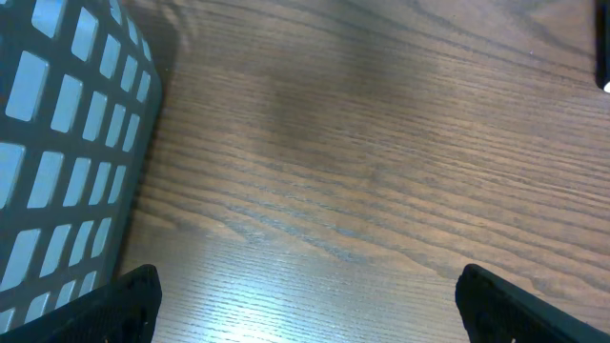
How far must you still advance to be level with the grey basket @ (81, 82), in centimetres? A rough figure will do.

About 8 centimetres, forward only.

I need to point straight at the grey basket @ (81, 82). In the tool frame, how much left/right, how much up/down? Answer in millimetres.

You'd move 109 millimetres to the left and 46 millimetres up.

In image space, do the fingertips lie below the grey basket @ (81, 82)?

Yes.

